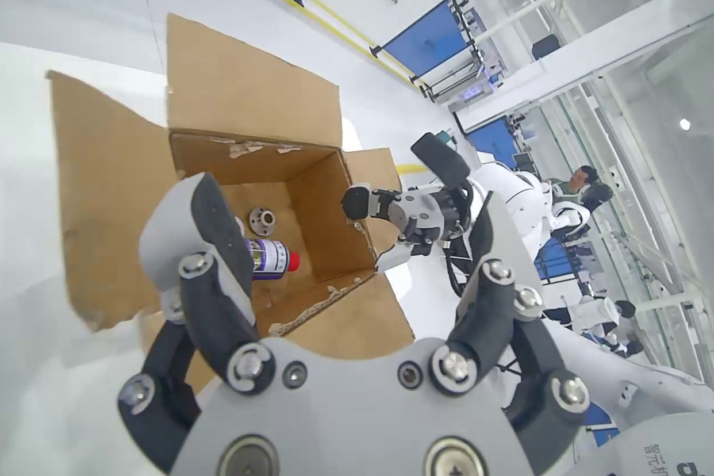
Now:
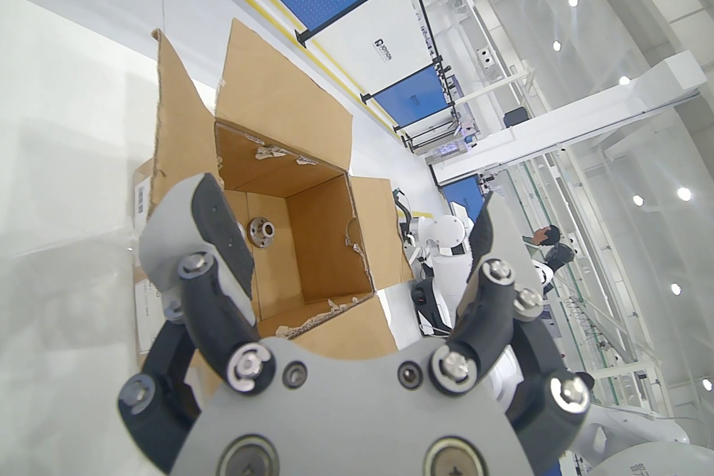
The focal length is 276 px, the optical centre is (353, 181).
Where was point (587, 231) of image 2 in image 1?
[629, 163]
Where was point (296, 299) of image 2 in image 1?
[308, 278]
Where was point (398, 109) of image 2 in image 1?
[413, 57]
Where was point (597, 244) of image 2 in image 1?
[639, 175]
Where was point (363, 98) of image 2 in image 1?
[373, 51]
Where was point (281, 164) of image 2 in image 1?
[263, 156]
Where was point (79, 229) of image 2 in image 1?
hidden
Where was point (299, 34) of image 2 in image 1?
out of view
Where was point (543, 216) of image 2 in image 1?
[581, 151]
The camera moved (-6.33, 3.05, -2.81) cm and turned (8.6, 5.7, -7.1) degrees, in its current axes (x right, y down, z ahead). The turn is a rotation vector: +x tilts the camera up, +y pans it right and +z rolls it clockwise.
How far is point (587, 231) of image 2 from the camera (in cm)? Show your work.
Same point in image 1: (629, 163)
Lens distortion: too large to triangulate
Depth by eye ≈ 626.8 cm
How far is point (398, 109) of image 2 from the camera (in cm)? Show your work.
Same point in image 1: (413, 57)
Lens distortion: small
Without the rotation = (413, 57) rotated by (-8.6, -5.7, 7.1) degrees = (394, 112)
Disparity in x = 394 - 398 = -4 px, too small to triangulate
Depth by eye ≈ 416.9 cm
